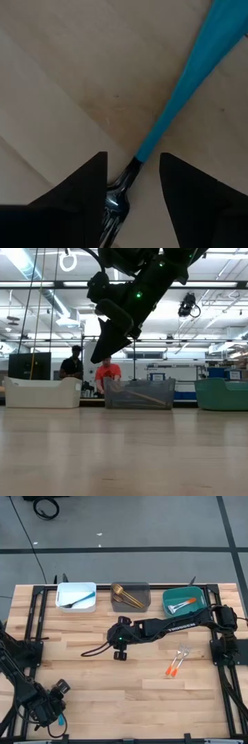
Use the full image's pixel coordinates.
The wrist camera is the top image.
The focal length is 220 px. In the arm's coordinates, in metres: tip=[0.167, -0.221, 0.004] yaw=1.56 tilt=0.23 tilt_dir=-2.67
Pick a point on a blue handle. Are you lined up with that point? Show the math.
Blue handle: at (198, 69)
Going straight down, the gripper lands at: (138, 155)
Offset right in the picture ≈ 0.029 m
Offset up in the picture ≈ 0.047 m
Picture right, in the arm's axes = (cos(yaw), sin(yaw)) = (cos(1.56), sin(1.56)) = (0.011, 1.000)
Picture up, in the arm's axes = (-sin(yaw), cos(yaw)) = (-1.000, 0.011)
Move = offset right * picture right + offset up * picture up = 0.029 * (0.011, 1.000) + 0.047 * (-1.000, 0.011) = (-0.047, 0.030) m
Goal = tip + move = (0.167, -0.221) + (-0.047, 0.030) = (0.120, -0.191) m
Length of the move = sqrt((-0.047)^2 + 0.030^2) = 0.056 m
Lined up (within 0.02 m)? 0.056 >= 0.02, so no
